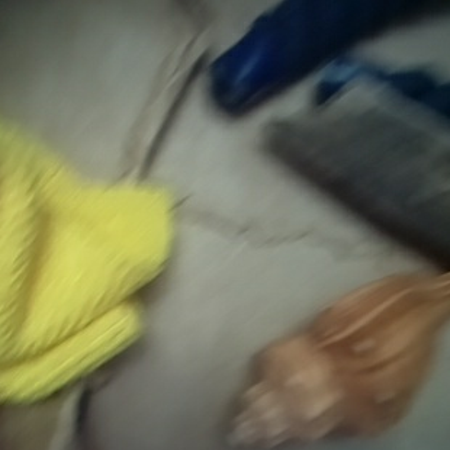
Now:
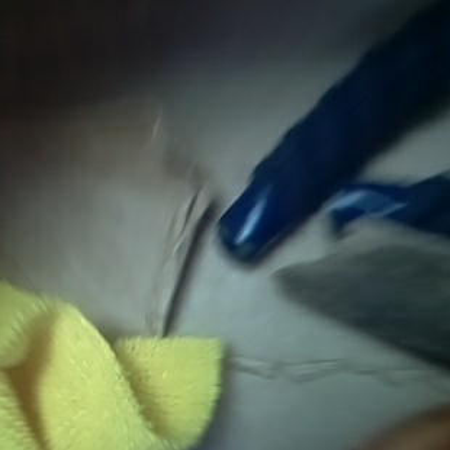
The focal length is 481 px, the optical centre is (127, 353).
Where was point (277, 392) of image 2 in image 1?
[242, 251]
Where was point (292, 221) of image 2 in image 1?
[286, 79]
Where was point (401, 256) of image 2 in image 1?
[387, 124]
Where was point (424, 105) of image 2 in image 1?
out of view
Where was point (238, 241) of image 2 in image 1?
[232, 83]
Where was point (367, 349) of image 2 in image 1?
[330, 219]
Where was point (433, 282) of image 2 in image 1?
[409, 154]
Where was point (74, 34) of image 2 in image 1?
out of view
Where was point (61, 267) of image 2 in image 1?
[30, 87]
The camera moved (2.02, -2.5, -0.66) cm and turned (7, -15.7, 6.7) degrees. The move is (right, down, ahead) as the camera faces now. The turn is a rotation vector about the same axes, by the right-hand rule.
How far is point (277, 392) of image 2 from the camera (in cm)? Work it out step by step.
Same point in image 1: (242, 251)
Lens distortion: small
Without the rotation = (242, 251) rotated by (-7, 15.7, -6.7) degrees = (380, 282)
Parallax in y = 282 - 392 = -110 px
Pixels from centre = 282 - 353 = -71 px
Depth = (focal length × move down - pixels from centre × move ahead) / parallax = (481 × (-2.5) - (-71) × (-0.66)) / (-110) = (-1202.5 - 46.86) / (-110) = -1249.36 / (-110) = 11.4 cm
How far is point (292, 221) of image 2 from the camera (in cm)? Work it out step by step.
Same point in image 1: (286, 79)
Lens distortion: too large to triangulate
Depth by eye ≈ 10.4 cm
